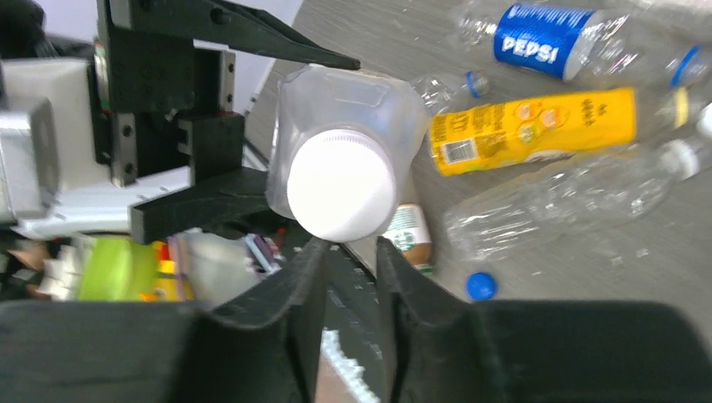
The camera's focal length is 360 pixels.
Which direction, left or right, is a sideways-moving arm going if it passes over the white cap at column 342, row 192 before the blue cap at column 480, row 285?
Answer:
right
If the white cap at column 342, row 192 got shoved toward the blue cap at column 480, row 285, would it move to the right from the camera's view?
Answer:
yes
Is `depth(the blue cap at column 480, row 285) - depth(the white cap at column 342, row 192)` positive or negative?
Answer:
positive
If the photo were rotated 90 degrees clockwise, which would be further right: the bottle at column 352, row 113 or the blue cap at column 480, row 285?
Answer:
the bottle
